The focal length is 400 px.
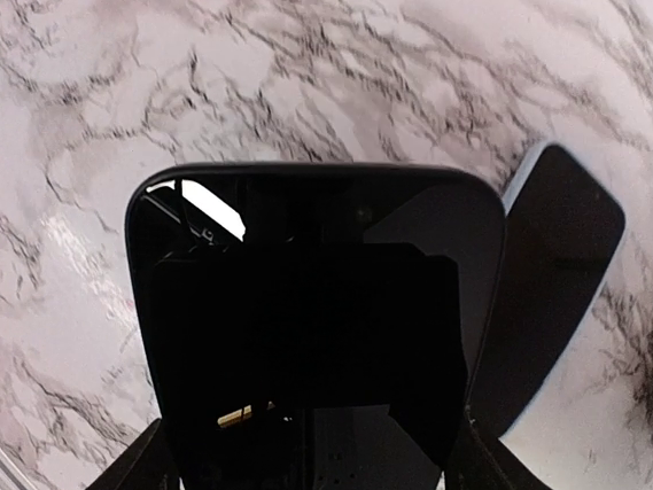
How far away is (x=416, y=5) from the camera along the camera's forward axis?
181 mm

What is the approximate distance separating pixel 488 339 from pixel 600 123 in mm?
146

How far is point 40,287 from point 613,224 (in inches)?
11.94

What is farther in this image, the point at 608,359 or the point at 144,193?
the point at 608,359

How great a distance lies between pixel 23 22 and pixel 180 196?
8.46 inches

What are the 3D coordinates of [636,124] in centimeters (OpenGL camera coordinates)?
(20.0, 7.6, -19.2)

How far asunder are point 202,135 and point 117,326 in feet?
0.328

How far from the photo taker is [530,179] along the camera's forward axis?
171 mm

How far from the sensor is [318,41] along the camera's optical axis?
177mm

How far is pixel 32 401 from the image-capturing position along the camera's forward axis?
0.165m

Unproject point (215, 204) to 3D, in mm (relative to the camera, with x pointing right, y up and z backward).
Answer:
(-23, 8, -79)

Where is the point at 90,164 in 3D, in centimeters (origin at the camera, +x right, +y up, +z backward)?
(-11.6, 4.0, -16.9)

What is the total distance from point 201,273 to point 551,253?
16.4 cm

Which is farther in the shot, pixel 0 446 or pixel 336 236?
pixel 0 446

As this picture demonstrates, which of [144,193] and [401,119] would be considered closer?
[144,193]

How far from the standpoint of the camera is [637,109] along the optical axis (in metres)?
0.192

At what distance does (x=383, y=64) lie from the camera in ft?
0.588

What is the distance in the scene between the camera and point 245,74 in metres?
0.174

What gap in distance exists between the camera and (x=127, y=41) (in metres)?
0.169

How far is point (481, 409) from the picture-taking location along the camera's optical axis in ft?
0.560

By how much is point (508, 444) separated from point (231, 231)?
197 millimetres
